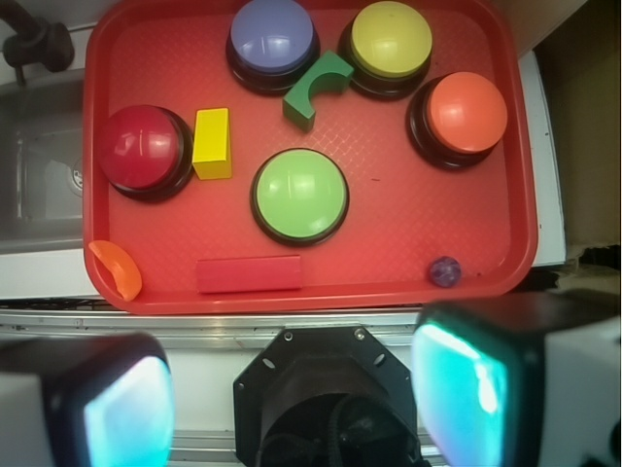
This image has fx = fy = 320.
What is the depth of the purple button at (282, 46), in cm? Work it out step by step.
Real size ≈ 8.1 cm
Edge pixels: (226, 46), (319, 46)
Size in pixels = 319 - 226 = 93 px
Depth = focal length * real size / size in pixels = 320 * 8.1 / 93 = 27.9 cm
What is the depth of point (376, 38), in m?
0.266
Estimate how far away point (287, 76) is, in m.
0.275
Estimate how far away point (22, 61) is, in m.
0.285
